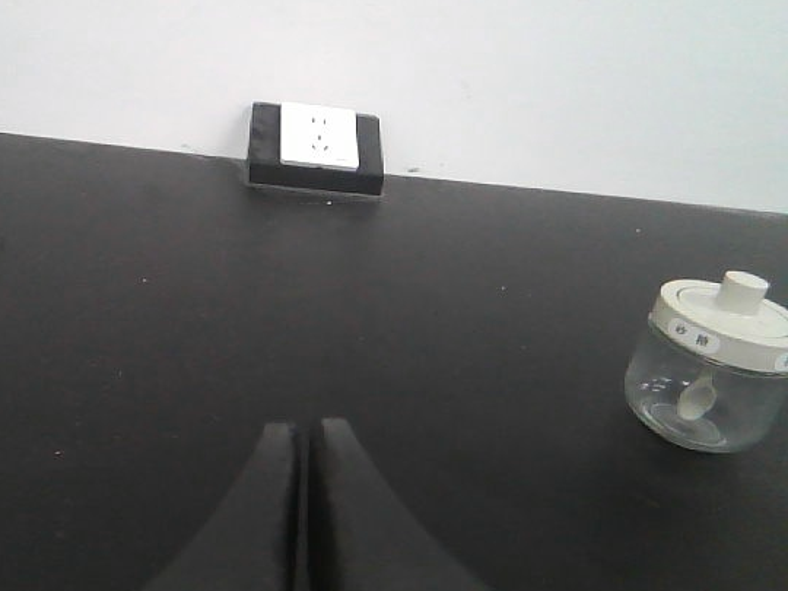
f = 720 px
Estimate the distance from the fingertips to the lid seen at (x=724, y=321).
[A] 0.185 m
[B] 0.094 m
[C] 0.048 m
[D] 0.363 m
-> [D] 0.363 m
